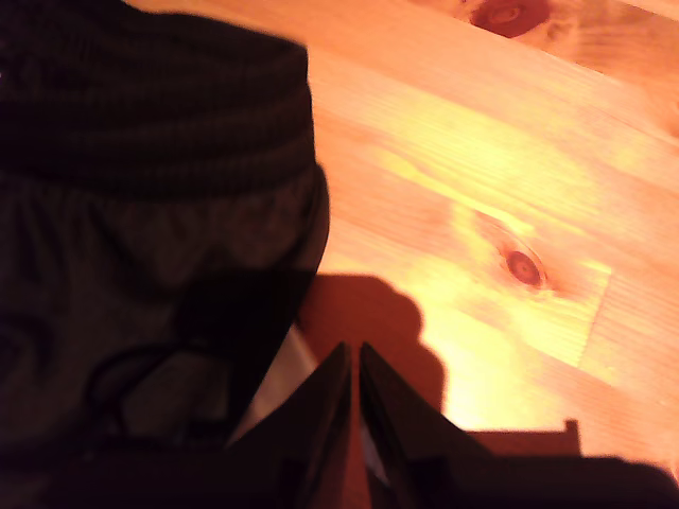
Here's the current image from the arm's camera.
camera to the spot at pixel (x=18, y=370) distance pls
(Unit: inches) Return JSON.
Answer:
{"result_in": 8.3}
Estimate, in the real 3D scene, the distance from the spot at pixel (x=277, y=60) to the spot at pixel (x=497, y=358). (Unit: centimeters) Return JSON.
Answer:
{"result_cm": 17.9}
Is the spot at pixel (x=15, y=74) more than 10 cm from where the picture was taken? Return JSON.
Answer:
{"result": true}
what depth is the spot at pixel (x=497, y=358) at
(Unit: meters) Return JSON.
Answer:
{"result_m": 0.209}
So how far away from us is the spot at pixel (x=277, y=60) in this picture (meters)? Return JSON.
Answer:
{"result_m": 0.246}
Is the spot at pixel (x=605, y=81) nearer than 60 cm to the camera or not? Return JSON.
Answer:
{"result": true}
